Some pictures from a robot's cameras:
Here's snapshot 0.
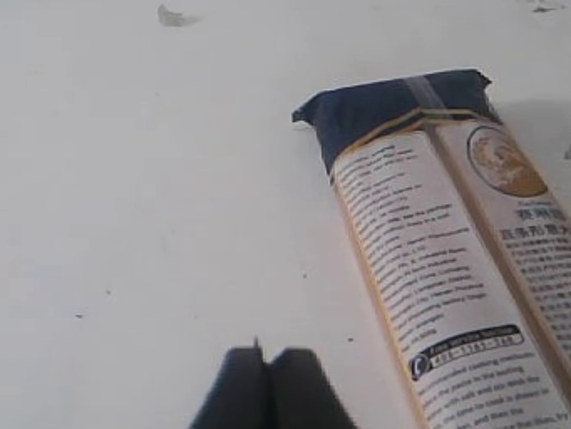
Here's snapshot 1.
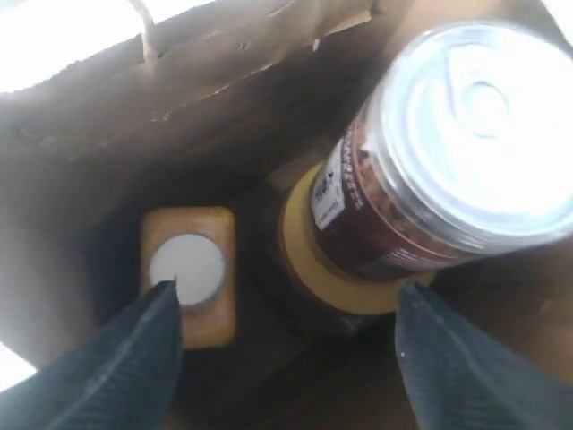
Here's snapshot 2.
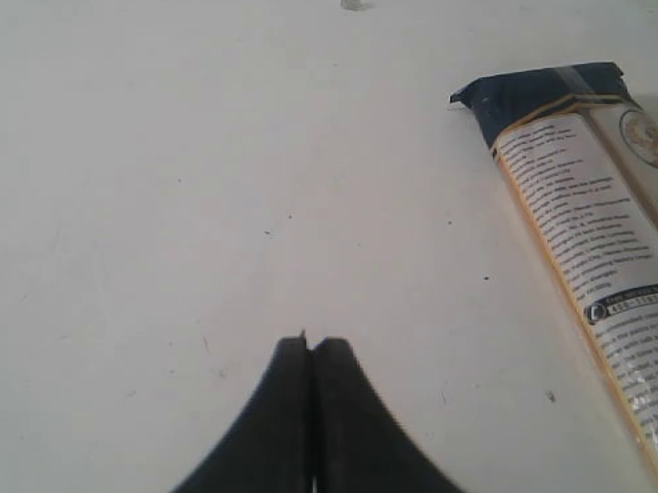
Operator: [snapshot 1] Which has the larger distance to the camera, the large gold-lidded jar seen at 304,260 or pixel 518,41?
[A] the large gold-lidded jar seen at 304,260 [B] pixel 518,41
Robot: A
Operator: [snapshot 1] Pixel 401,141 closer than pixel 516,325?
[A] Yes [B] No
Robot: A
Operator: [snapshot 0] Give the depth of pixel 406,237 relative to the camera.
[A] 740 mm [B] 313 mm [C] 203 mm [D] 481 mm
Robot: B
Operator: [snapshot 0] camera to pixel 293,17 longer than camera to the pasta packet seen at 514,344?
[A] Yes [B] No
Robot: A
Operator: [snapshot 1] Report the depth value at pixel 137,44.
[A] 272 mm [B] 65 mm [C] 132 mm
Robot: C
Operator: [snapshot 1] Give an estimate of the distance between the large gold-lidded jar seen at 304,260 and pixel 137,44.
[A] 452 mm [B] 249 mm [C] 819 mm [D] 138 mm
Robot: D
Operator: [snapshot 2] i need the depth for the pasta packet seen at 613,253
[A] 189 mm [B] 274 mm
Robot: B
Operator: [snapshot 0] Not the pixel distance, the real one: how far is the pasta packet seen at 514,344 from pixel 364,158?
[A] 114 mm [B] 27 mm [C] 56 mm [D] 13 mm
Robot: A
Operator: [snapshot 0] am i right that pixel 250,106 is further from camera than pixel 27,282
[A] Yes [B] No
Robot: A
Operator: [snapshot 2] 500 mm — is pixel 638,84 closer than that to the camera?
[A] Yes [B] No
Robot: A
